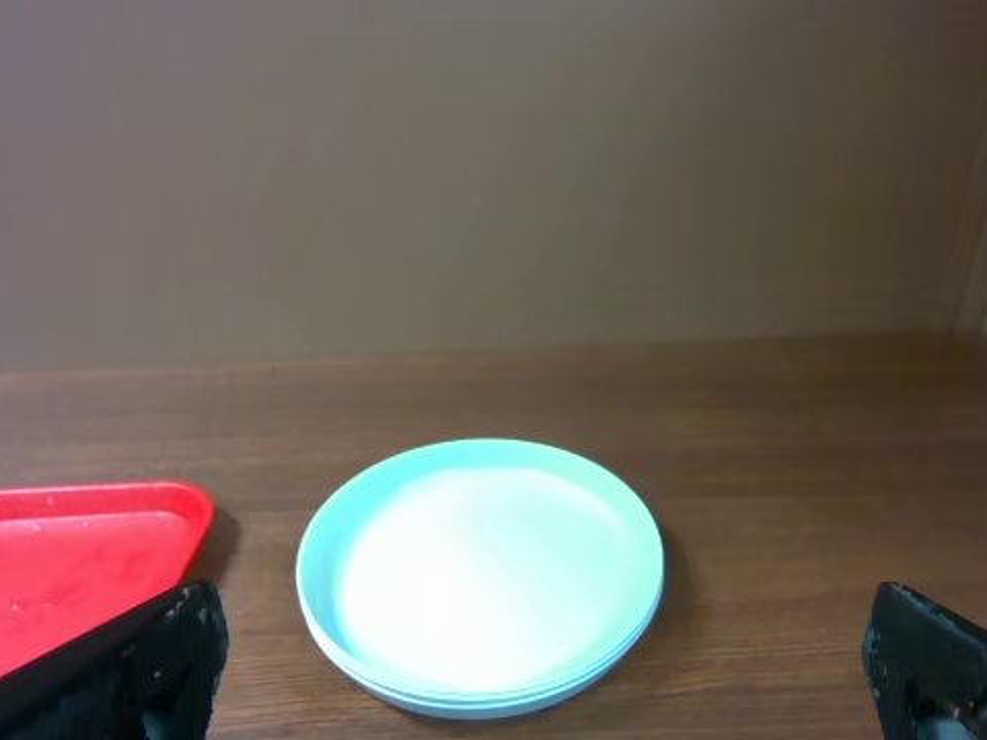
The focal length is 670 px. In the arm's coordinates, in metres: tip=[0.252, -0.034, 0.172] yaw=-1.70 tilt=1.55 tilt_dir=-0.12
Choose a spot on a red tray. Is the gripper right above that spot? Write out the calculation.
Red tray: pixel (23, 562)
Spot straight below the gripper: below the picture
Error right in the picture ≈ -0.288 m
Error up in the picture ≈ 0.208 m
Picture right, in the arm's axes = (cos(yaw), sin(yaw)) = (cos(-1.70), sin(-1.70)) = (-0.129, -0.992)
Picture up, in the arm's axes = (-sin(yaw), cos(yaw)) = (0.992, -0.129)
Move = error right · picture right + error up · picture up = -0.288 · (-0.129, -0.992) + 0.208 · (0.992, -0.129) = (0.243, 0.259) m
Goal = tip + move = (0.252, -0.034) + (0.243, 0.259) = (0.495, 0.225) m
Distance to move = √(0.243² + 0.259²) = 0.355 m
Lined up (within 0.02 m)? 0.355 ≥ 0.02, so no
